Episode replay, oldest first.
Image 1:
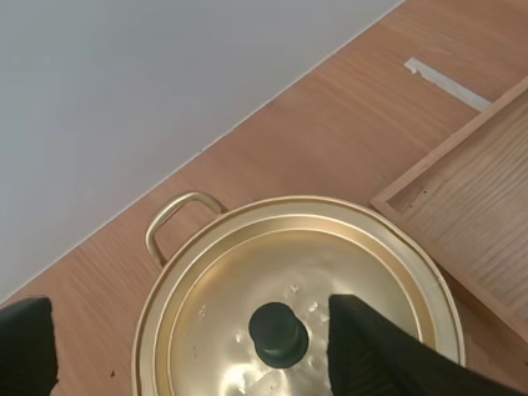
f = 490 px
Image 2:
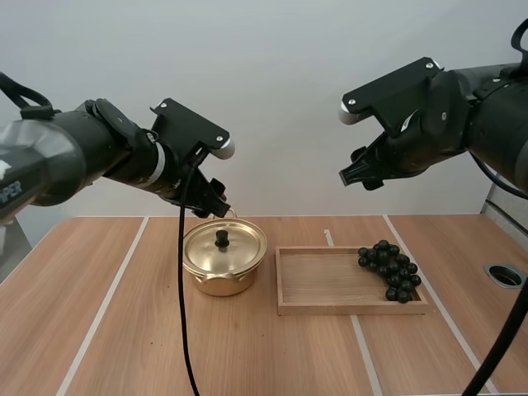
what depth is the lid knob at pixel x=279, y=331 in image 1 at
Approx. 225 mm
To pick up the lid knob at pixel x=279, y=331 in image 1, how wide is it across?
Approx. 25 mm
